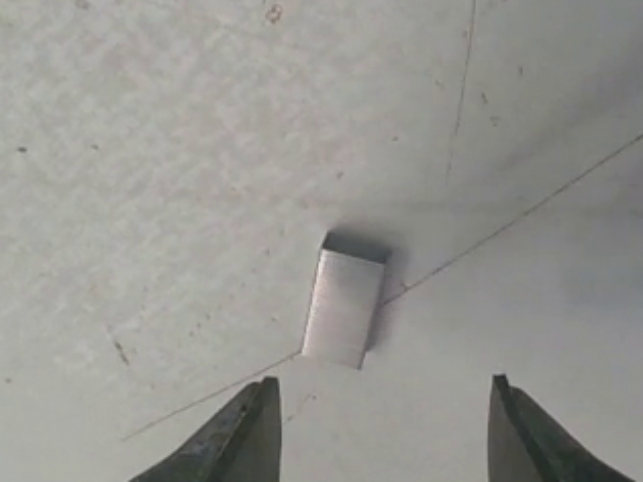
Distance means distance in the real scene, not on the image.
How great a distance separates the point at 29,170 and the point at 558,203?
10.1 centimetres

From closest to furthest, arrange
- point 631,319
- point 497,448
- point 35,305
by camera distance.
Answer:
point 497,448
point 631,319
point 35,305

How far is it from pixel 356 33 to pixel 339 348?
6.5 centimetres

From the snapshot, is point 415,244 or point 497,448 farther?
point 415,244

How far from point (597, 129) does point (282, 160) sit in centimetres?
5.6

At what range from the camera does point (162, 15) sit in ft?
0.503

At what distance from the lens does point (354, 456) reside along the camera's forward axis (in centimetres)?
19.6

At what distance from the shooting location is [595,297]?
0.161m

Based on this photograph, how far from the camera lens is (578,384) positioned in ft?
0.564

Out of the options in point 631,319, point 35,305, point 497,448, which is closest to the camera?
point 497,448

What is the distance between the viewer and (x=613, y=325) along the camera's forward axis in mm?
163

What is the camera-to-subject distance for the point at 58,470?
8.76 inches

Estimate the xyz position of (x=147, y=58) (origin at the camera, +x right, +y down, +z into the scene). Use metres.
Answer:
(-0.030, -0.031, 0.158)

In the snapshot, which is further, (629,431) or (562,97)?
(629,431)

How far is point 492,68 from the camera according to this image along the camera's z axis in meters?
0.144

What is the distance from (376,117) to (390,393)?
62 mm

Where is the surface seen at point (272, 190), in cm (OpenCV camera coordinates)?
(-0.9, -0.9, 16.6)

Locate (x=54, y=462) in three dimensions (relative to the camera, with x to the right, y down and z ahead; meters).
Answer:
(-0.066, 0.055, 0.221)

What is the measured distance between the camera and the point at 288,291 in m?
0.177

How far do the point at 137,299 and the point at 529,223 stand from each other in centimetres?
8.3

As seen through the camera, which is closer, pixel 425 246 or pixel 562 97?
pixel 562 97

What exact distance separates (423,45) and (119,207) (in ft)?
0.225

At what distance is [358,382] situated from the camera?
0.185 metres
